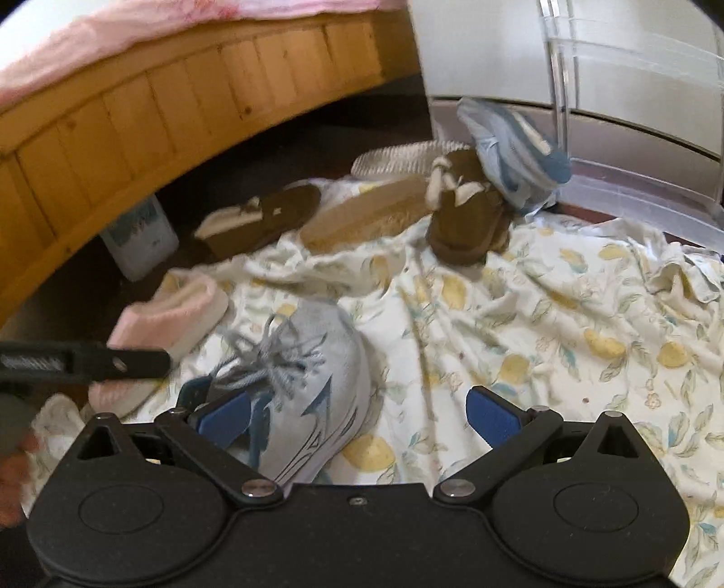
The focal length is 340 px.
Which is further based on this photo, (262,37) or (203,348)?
(262,37)

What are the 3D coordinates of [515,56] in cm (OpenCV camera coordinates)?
(30.8, -51.2, 46.8)

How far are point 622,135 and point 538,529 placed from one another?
730mm

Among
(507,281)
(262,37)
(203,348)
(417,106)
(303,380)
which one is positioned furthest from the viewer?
(417,106)

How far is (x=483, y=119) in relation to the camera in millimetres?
409

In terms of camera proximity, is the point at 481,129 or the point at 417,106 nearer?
the point at 481,129

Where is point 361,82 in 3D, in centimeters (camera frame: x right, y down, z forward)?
(0.4, -56.6, 68.5)

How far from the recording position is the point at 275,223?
52.3cm

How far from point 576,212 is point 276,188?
2.066 feet

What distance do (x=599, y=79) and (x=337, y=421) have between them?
2.358 ft

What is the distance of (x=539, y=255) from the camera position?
0.367 m

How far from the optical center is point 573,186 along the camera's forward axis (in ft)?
1.234

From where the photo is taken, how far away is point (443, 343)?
0.978 feet

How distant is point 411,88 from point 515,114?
82.7cm

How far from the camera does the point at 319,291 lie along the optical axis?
0.427 meters

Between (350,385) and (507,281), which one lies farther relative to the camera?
(507,281)

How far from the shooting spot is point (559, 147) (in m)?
0.359

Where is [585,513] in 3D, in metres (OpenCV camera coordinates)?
(0.041, 0.036, 0.043)

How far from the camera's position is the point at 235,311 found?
42.8cm

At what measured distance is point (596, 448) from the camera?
0.205 ft

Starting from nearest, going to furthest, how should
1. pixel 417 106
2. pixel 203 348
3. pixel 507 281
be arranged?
pixel 507 281 < pixel 203 348 < pixel 417 106

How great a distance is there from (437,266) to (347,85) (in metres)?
0.562

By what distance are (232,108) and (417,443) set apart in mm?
577
